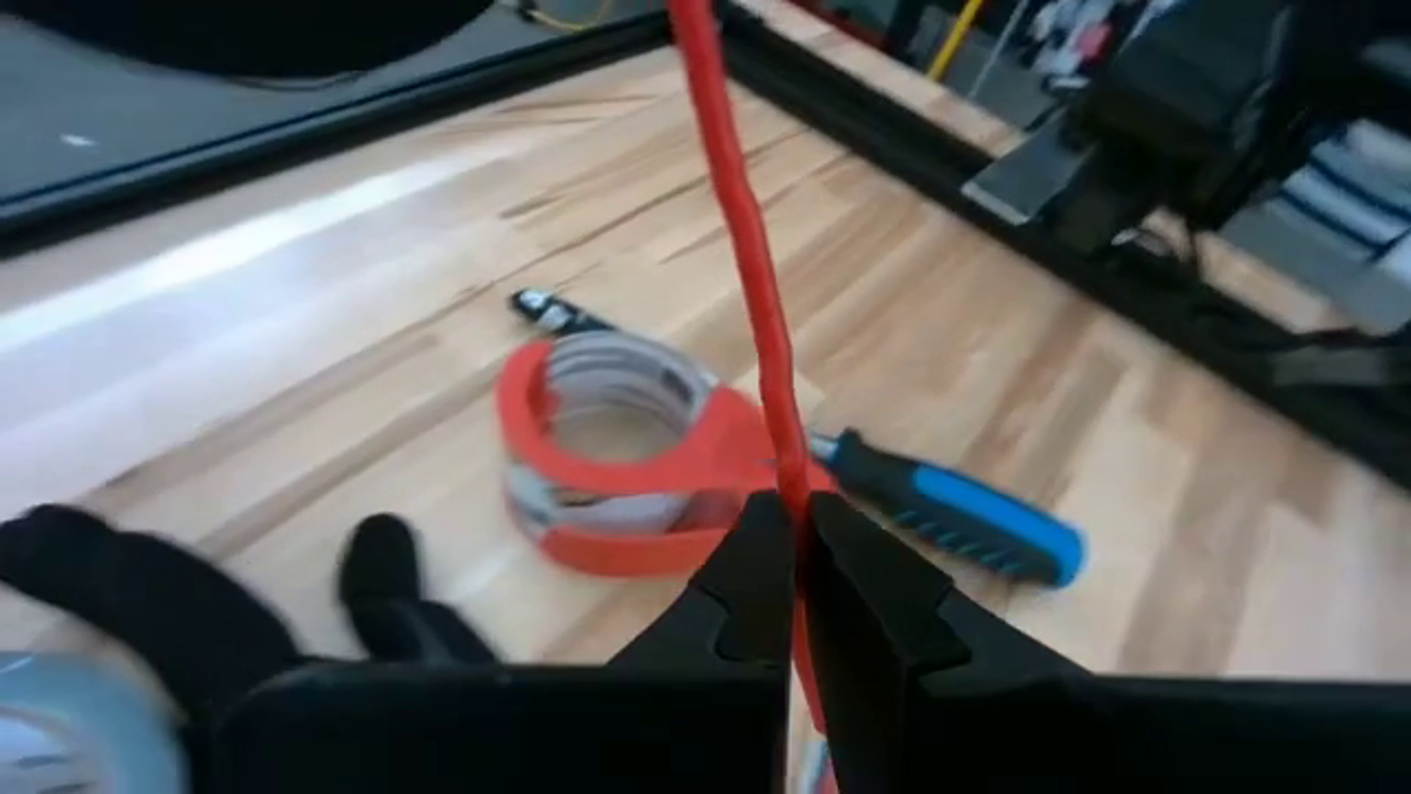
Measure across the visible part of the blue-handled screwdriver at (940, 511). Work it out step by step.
True span ~ 3.3 cm
Edges: (928, 539), (958, 472)
Apparent span = sqrt((958 - 928)**2 + (539 - 472)**2) = 73 px
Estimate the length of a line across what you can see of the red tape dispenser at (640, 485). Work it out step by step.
True span ~ 10.1 cm
Edges: (624, 334), (651, 575)
Apparent span = sqrt((651 - 624)**2 + (575 - 334)**2) = 243 px
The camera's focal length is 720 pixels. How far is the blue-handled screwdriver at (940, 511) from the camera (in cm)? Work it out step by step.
Depth = focal length * true span / apparent span = 720 * 3.3 / 73 = 32.5 cm
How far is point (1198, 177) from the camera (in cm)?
42.3
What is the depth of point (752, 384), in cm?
37.6
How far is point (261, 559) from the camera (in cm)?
26.6
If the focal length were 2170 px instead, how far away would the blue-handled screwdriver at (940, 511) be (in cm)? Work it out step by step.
Depth = focal length * true span / apparent span = 2170 * 3.3 / 73 = 98.1 cm
